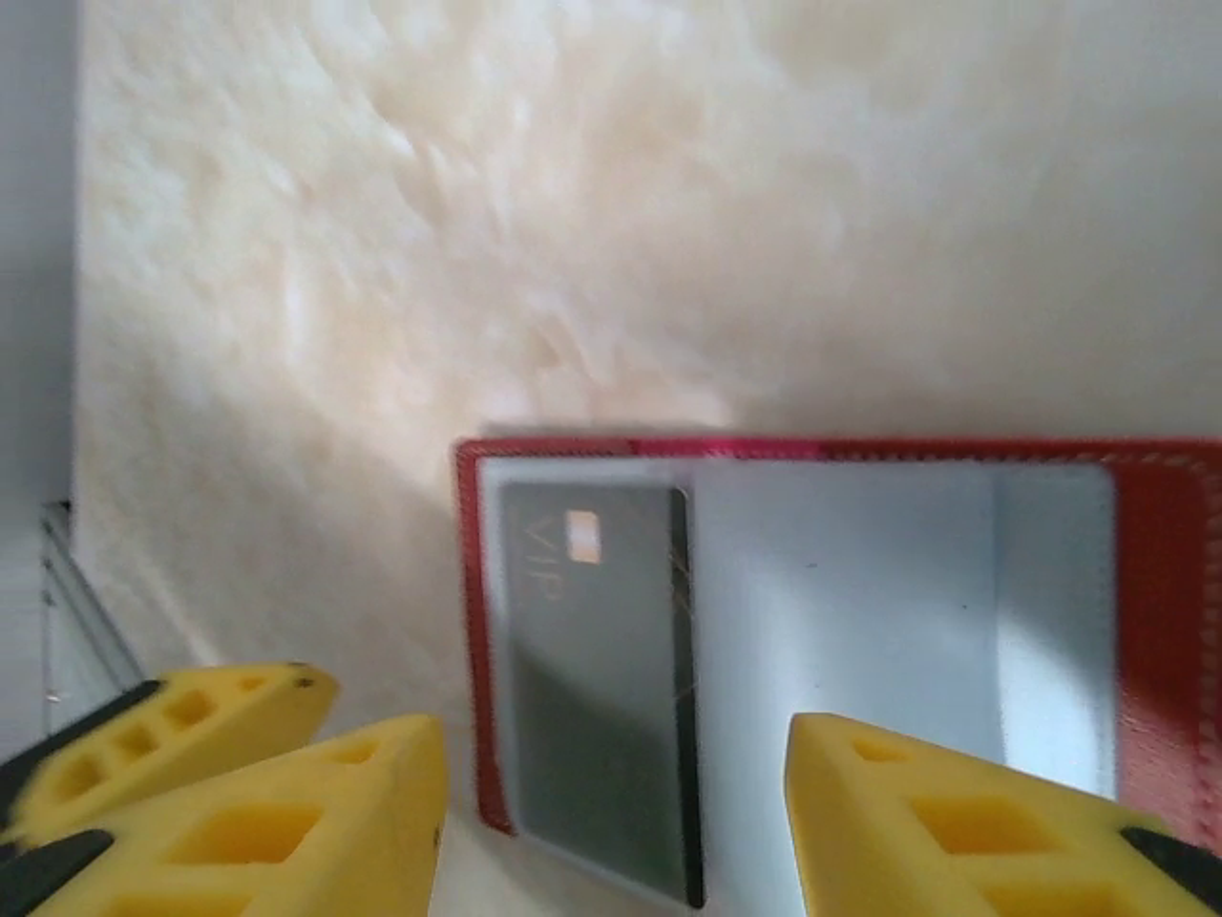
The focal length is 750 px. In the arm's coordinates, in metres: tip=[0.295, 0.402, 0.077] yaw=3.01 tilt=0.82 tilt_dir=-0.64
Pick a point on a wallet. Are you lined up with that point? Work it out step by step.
Wallet: pixel (999, 600)
Going straight down, the gripper lands at: (817, 648)
Gap right in the image ≈ 0.028 m
Gap up in the image ≈ 0.012 m
Image right, in the arm's axes = (cos(yaw), sin(yaw)) = (cos(3.01), sin(3.01)) = (-0.991, 0.131)
Image up, in the arm's axes = (-sin(yaw), cos(yaw)) = (-0.131, -0.991)
Move = gap right × image right + gap up × image up = 0.028 × (-0.991, 0.131) + 0.012 × (-0.131, -0.991) = (-0.029, -0.008) m
New position = tip + move = (0.295, 0.402) + (-0.029, -0.008) = (0.266, 0.394) m
Distance to move = √((-0.029)² + (-0.008)²) = 0.030 m
Lined up (within 0.02 m)? 0.030 ≥ 0.02, so no
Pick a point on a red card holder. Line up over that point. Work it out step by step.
Red card holder: pixel (1169, 478)
Going straight down, the gripper lands at: (817, 648)
Gap right in the image ≈ 0.048 m
Gap up in the image ≈ 0.033 m
Image right, in the arm's axes = (cos(yaw), sin(yaw)) = (cos(3.01), sin(3.01)) = (-0.991, 0.131)
Image up, in the arm's axes = (-sin(yaw), cos(yaw)) = (-0.131, -0.991)
Move = gap right × image right + gap up × image up = 0.048 × (-0.991, 0.131) + 0.033 × (-0.131, -0.991) = (-0.052, -0.026) m
New position = tip + move = (0.295, 0.402) + (-0.052, -0.026) = (0.243, 0.376) m
Distance to move = √((-0.052)² + (-0.026)²) = 0.058 m
Already lined up (within 0.02 m)? 0.058 ≥ 0.02, so no
